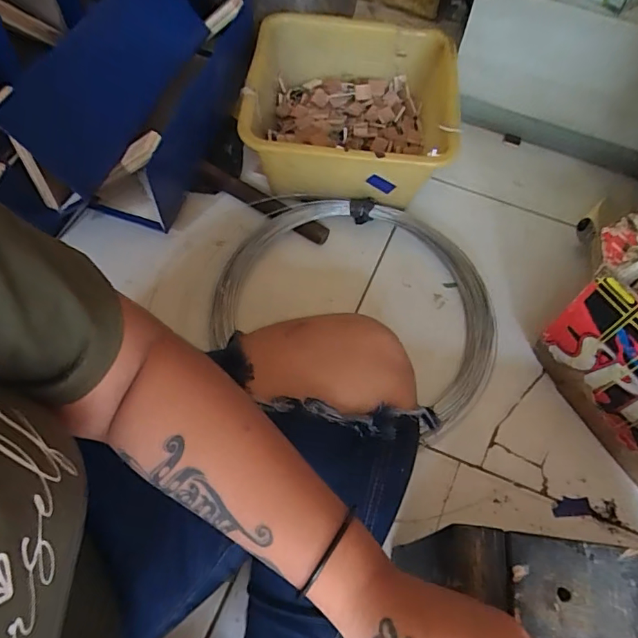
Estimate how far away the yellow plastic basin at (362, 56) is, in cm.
67.1
